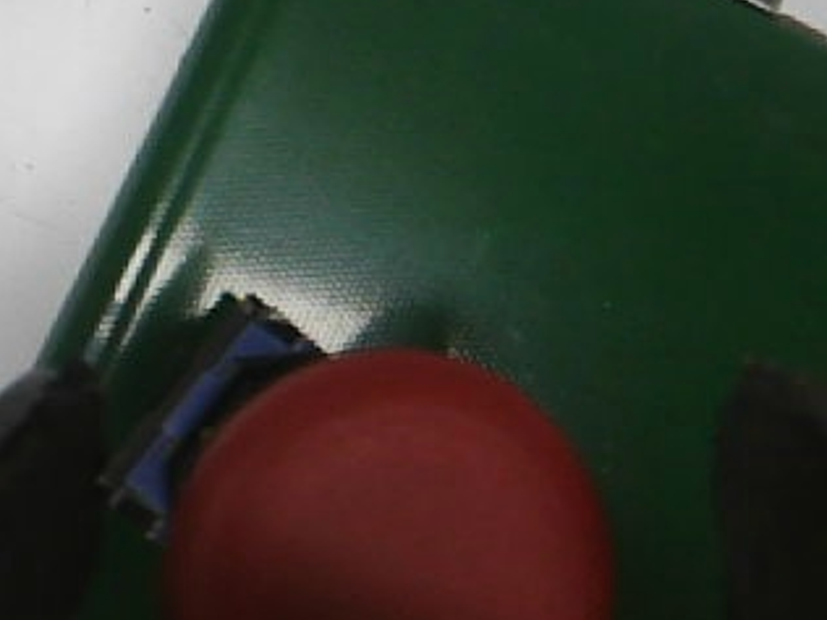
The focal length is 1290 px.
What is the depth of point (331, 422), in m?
0.120
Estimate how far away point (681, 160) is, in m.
0.199
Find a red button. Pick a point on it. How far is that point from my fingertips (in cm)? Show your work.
Where the fingertips would meet: pixel (410, 531), depth ~ 11.6 cm
Red button: pixel (388, 563), depth ~ 11.5 cm
Ahead = object depth - fingertip depth = 11.5 - 11.6 = -0.1 cm
Right of the fingertips ~ -0.2 cm
Down from the fingertips ~ 0.3 cm
Total distance = sqrt(ahead**2 + right**2 + down**2) = sqrt((-0.1)**2 + (-0.2)**2 + 0.3**2) = 0.4 cm
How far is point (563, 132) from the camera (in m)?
0.196
